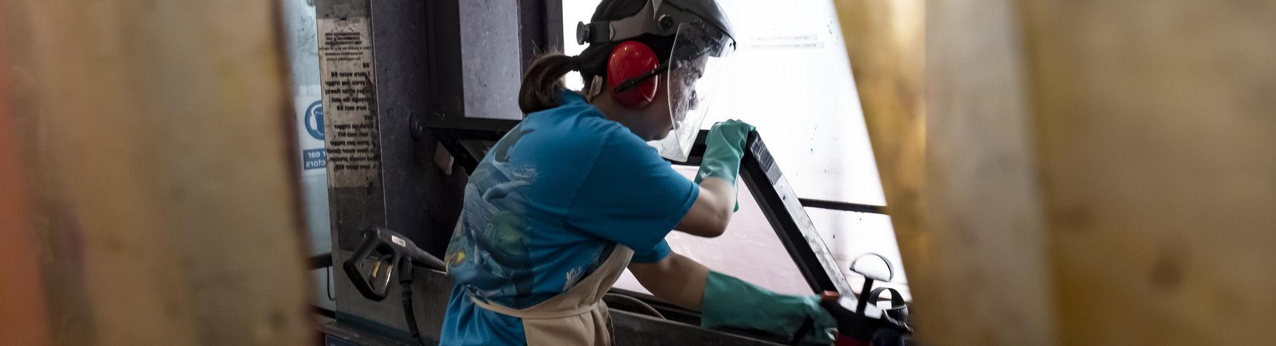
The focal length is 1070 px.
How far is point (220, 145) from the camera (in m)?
0.93
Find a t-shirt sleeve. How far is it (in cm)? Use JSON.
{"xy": [631, 194], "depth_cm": 158.5}
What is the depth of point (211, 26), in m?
0.91
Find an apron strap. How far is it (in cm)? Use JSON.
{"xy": [572, 295], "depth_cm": 175.2}
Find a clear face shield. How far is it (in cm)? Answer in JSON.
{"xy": [693, 83], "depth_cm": 175.3}
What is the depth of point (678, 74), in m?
1.72
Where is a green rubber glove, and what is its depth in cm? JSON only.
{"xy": [724, 152], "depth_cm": 175.4}
